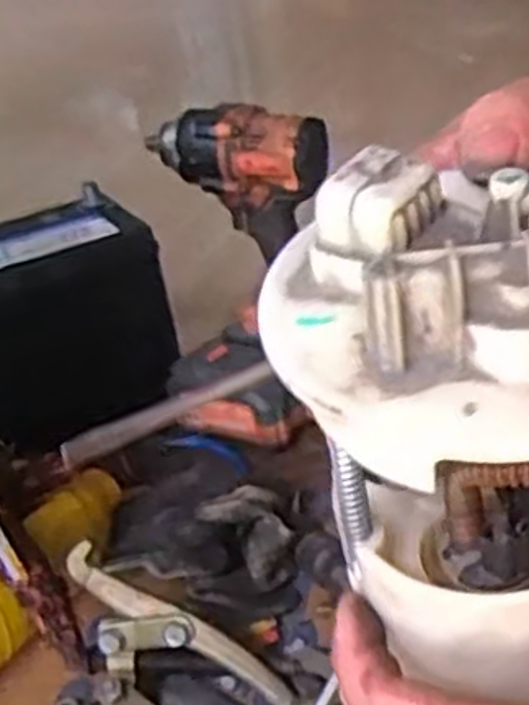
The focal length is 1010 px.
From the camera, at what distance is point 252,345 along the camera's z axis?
104.8cm

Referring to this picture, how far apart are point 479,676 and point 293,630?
0.47 metres

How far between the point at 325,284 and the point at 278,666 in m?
0.47

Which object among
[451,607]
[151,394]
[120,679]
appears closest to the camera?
[451,607]

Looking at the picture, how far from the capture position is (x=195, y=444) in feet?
3.32

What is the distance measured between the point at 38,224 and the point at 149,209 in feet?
2.16

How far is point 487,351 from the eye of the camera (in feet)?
0.74

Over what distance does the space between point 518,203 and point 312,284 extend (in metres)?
0.06

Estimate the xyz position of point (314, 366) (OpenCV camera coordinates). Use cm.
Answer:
(1.2, 0.4, 24.3)

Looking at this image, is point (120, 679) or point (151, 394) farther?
point (151, 394)

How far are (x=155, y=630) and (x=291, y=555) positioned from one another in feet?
0.48

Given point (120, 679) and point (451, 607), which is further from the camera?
point (120, 679)

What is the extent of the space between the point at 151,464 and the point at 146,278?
18.1 cm

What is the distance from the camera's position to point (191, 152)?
0.95m

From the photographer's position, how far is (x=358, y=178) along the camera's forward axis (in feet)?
0.85

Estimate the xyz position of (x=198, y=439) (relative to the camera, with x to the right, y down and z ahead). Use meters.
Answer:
(-0.063, 0.088, 1.012)

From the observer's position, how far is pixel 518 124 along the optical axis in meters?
0.29

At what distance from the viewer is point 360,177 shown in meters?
0.26

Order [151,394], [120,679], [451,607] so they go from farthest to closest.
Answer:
[151,394] > [120,679] > [451,607]

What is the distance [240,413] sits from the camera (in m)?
0.99

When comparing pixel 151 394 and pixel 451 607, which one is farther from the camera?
pixel 151 394

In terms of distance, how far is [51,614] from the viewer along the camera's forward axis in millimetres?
696

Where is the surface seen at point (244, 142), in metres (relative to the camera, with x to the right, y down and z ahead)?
(-0.015, -0.185, 0.932)
